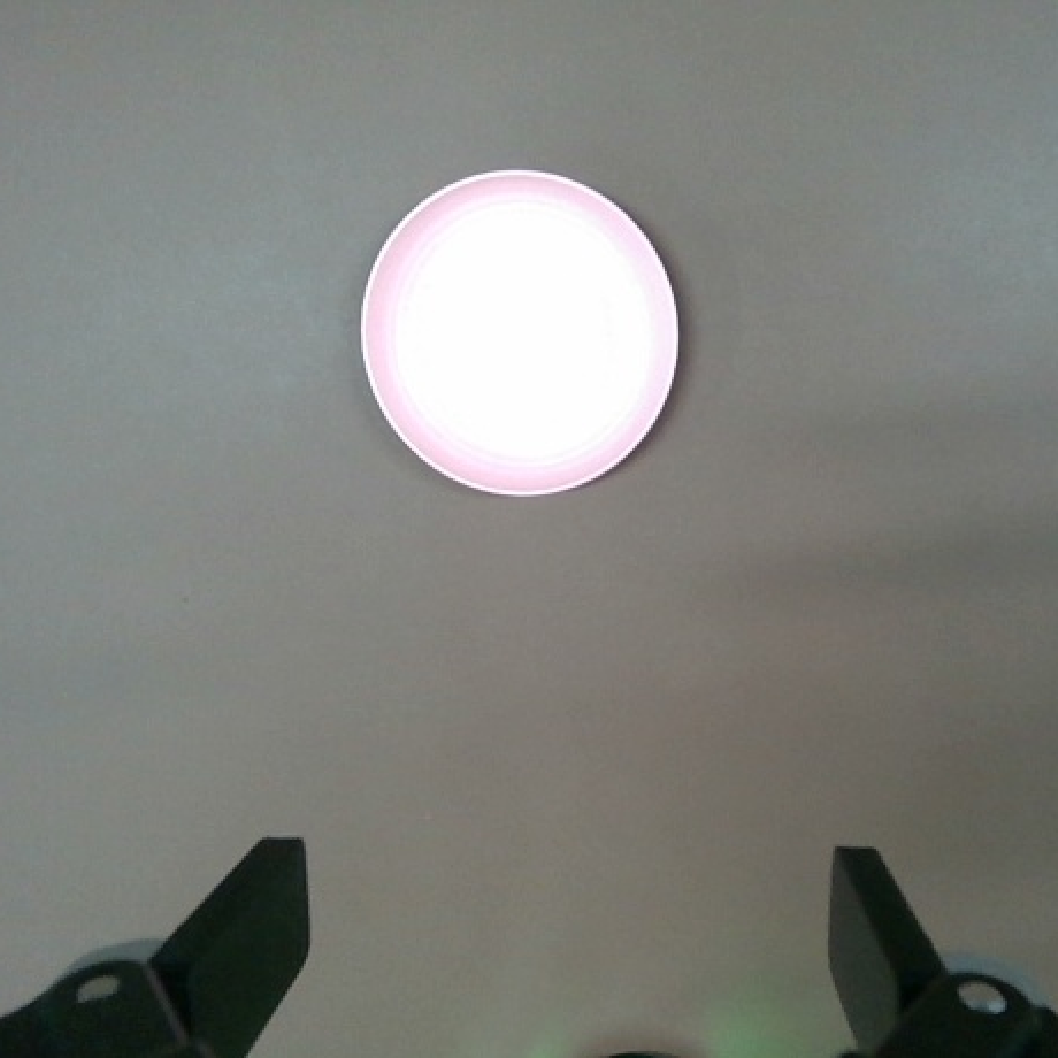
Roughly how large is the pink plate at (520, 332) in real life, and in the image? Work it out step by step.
True span ≈ 19.8 cm
Opposite edges: (519, 171), (519, 495)
Apparent span = 495 − 171 = 324 px
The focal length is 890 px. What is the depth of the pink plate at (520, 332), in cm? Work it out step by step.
Depth = focal length × true span ÷ apparent span = 890 × 19.8 ÷ 324 = 54.4 cm
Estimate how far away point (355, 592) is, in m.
0.618
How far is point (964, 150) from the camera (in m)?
0.553
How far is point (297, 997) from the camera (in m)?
0.691
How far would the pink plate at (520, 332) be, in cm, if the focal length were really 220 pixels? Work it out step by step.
Depth = focal length × true span ÷ apparent span = 220 × 19.8 ÷ 324 = 13.4 cm
